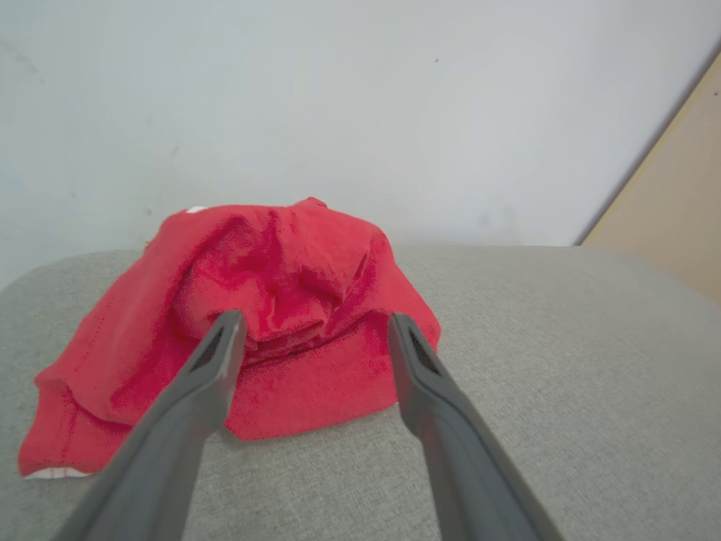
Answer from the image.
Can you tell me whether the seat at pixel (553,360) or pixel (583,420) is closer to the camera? pixel (583,420)
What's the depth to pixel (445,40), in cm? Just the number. 55.9
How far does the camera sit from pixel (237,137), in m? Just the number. 0.493
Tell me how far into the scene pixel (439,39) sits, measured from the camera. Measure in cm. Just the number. 55.3
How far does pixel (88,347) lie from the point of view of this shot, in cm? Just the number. 14.4
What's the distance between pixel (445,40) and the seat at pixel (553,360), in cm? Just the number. 48.0
